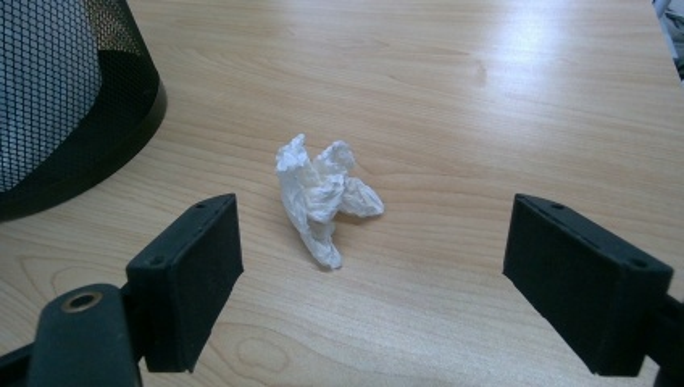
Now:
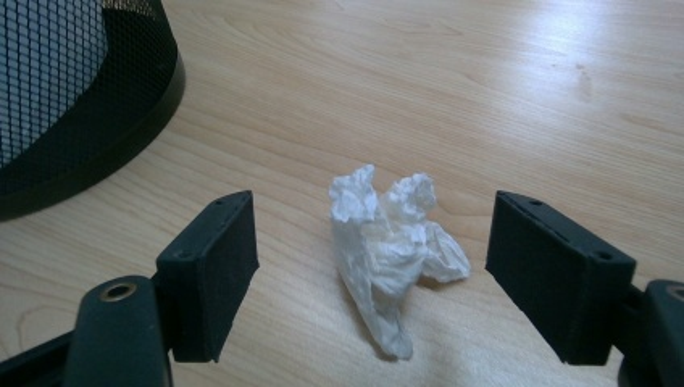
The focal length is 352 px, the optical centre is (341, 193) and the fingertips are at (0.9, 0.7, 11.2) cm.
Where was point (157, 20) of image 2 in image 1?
[140, 56]
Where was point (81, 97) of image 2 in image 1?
[83, 121]
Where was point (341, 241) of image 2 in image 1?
[282, 187]
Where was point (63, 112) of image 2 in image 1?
[70, 132]
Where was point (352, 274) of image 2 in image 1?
[293, 209]
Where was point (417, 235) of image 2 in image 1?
[336, 179]
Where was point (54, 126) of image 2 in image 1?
[63, 143]
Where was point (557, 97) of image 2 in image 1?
[457, 85]
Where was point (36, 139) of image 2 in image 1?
[50, 153]
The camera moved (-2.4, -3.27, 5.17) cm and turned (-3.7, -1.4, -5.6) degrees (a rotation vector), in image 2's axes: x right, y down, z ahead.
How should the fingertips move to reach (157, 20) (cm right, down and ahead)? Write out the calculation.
Match in image 1: (140, 56)
Lens distortion: small
Without the rotation = (140, 56) rotated by (3.7, 1.4, 5.6) degrees = (161, 12)
Parallax in y = 12 - 20 = -8 px, too small to triangulate
Depth ≈ 21.9 cm
Right of the camera ≈ -11.6 cm
Down from the camera ≈ -10.9 cm
From the fingertips = (right, down, depth) - fingertips = (-11.6, -10.9, 21.9) - (0.9, 0.7, 11.2) = (-12.5, -11.6, 10.7) cm
Between the fingers? no
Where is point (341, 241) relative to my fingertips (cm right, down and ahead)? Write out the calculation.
Match in image 1: (282, 187)
Lens distortion: small
Without the rotation = (282, 187) rotated by (3.7, 1.4, 5.6) degrees = (293, 159)
Parallax in y = 159 - 241 = -82 px
Pixels from centre = 159 - 193 = -34 px
Depth = (focal length * move down - pixels from centre * move ahead) / parallax = (352 * (-3.27) - (-34) * 5.17) / (-82) = (-1151.04 - (-175.78)) / (-82) = -975.26 / (-82) = 11.9 cm
Right of the camera = (x - centre x) * depth / focal length = (341 - 341) * 11.9 / 352 = 0.0 cm
Down from the camera = (y - centre y) * depth / focal length = (241 - 193) * 11.9 / 352 = 1.6 cm
From the fingertips = (right, down, depth) - fingertips = (0.0, 1.6, 11.9) - (0.9, 0.7, 11.2) = (-0.9, 0.9, 0.7) cm
Between the fingers? maybe
